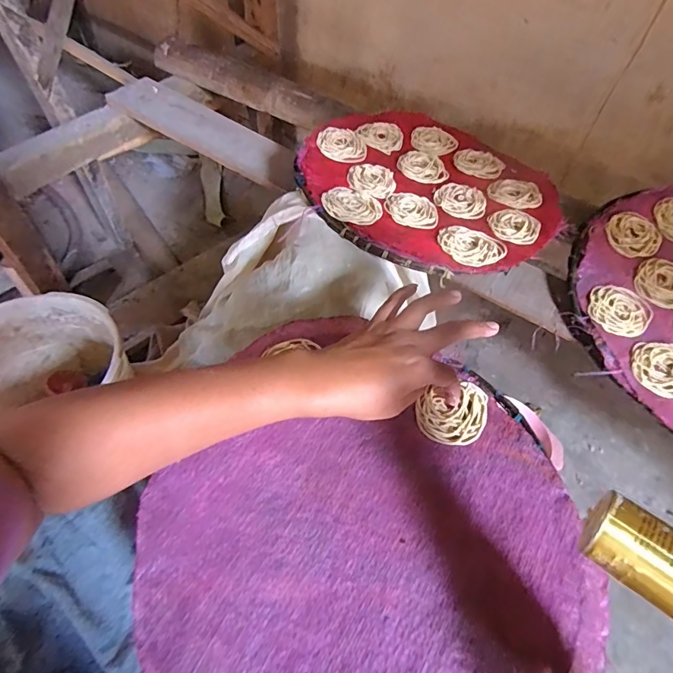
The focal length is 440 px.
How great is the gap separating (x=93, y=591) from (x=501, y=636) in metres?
0.339

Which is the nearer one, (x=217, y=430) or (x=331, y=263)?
(x=217, y=430)

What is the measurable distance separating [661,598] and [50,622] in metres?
0.441

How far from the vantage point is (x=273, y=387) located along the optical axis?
12.81 inches

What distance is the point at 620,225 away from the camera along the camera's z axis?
56.8cm

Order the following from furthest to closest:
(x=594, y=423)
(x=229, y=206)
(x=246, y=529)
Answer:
1. (x=229, y=206)
2. (x=594, y=423)
3. (x=246, y=529)

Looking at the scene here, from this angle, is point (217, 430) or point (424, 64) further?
point (424, 64)

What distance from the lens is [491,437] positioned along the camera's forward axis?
0.407 m

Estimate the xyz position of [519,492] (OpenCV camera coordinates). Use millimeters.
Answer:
(158, 133, 379)

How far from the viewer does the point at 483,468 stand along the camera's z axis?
15.46 inches

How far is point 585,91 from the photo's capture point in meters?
0.739

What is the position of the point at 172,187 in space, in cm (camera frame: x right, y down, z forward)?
(-45.1, -41.5, 122.9)

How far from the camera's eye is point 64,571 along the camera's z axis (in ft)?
1.346

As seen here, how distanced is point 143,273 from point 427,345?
0.860 m

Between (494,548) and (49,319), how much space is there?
66.1 centimetres

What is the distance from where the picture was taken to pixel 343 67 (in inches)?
39.98

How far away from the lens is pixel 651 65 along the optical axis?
0.662 m

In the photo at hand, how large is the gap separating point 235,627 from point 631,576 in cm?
25.2

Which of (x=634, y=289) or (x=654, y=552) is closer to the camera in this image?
(x=654, y=552)

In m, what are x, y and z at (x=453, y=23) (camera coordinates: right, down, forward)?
(0.225, -0.604, 0.810)

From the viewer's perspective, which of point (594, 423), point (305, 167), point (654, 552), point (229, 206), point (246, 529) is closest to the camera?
point (654, 552)

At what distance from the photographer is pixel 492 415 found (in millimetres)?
419

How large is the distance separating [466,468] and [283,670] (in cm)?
20.0
